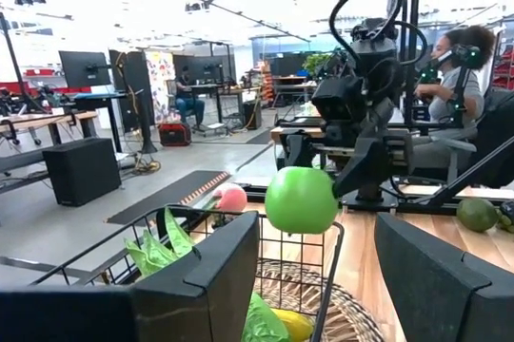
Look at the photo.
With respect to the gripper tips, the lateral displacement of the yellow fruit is 0.7 centimetres left.
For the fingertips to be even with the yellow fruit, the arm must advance 17.5 centimetres.
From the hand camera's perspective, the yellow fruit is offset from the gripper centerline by 22.8 centimetres down.
